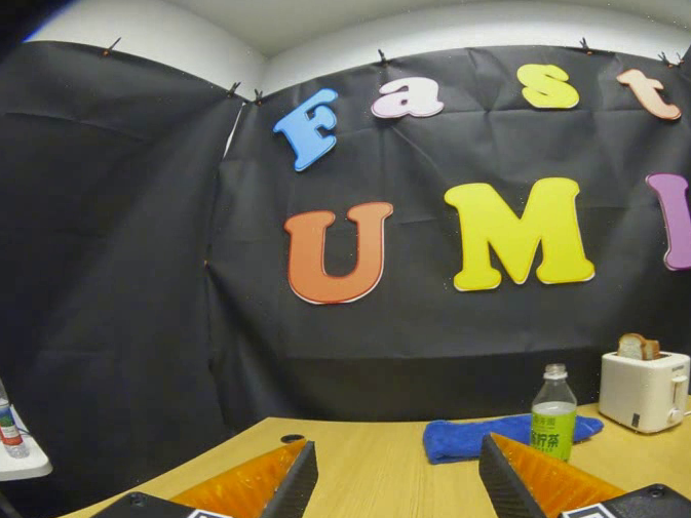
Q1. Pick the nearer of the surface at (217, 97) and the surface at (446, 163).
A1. the surface at (446, 163)

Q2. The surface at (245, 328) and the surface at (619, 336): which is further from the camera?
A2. the surface at (245, 328)

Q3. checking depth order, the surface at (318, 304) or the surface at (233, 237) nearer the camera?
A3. the surface at (318, 304)

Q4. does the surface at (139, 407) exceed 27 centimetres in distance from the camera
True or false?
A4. true

